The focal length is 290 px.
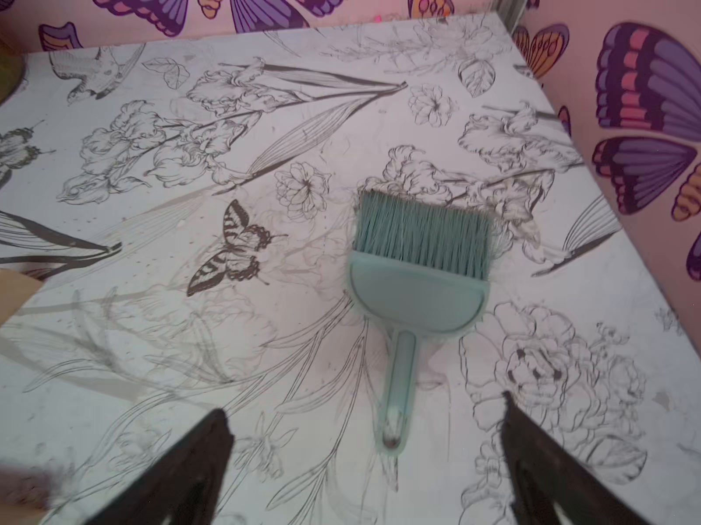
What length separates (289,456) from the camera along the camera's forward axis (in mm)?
209

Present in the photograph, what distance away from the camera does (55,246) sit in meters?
0.273

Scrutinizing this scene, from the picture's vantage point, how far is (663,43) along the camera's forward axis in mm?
254

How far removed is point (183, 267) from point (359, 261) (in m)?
0.152

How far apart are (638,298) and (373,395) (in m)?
0.242

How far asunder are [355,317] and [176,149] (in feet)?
0.819

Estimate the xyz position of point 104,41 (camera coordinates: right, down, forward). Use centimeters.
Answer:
(-32.3, -27.2, 40.1)

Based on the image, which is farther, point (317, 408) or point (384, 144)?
point (384, 144)

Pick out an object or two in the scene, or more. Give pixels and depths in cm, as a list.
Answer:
- teal brush (419, 273): 24.8 cm

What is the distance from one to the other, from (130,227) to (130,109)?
0.148 m

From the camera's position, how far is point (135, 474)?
0.207 metres

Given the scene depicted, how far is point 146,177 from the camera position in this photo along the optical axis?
301 millimetres

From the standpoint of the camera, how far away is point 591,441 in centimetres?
20.6

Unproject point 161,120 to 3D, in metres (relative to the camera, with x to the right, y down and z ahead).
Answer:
(-0.206, -0.145, 0.331)

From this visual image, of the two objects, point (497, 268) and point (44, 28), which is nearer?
point (497, 268)

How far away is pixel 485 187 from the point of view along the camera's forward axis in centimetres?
29.1

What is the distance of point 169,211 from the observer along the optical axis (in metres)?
0.286

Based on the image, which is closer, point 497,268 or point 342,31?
point 497,268
